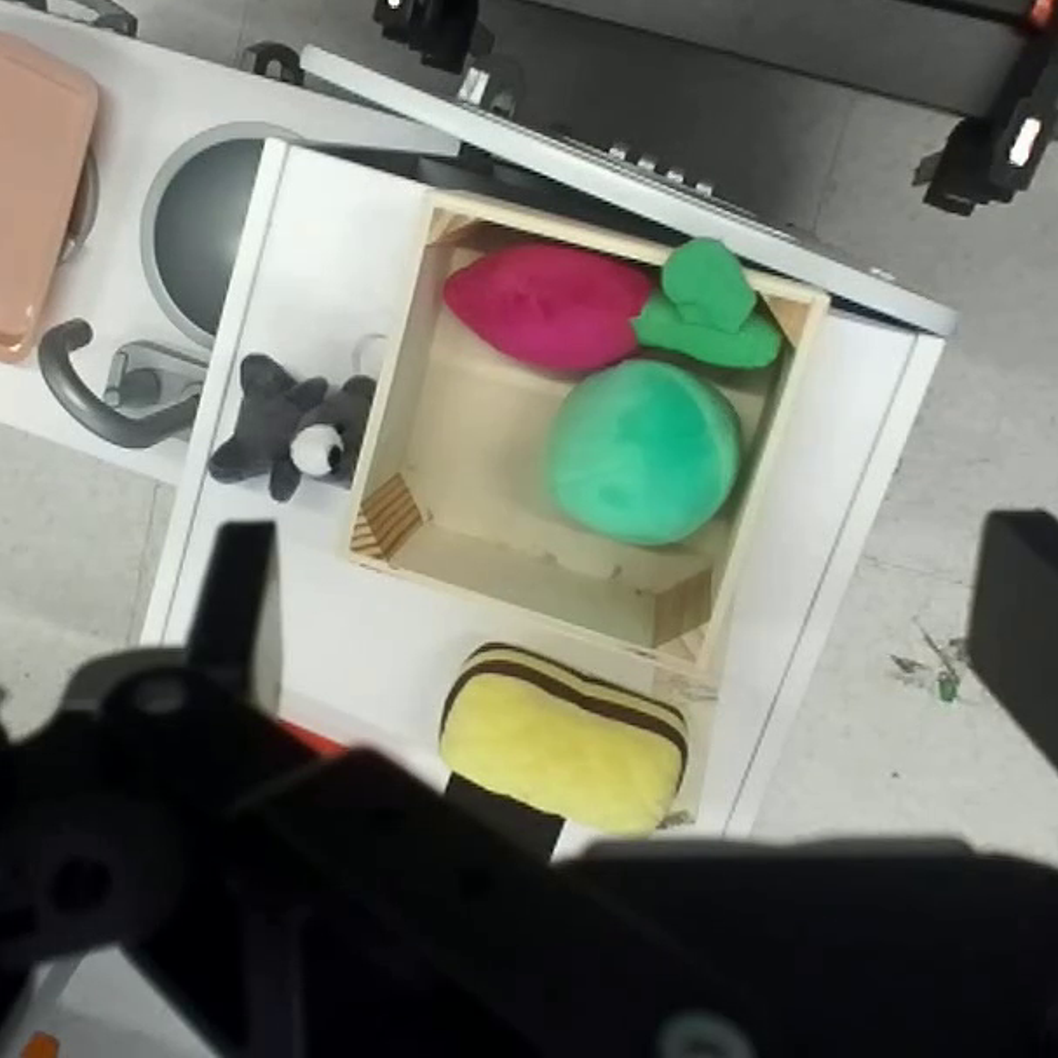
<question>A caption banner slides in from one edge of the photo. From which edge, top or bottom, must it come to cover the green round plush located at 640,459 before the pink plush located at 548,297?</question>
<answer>bottom</answer>
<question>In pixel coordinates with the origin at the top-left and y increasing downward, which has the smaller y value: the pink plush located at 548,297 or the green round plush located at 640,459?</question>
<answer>the pink plush</answer>
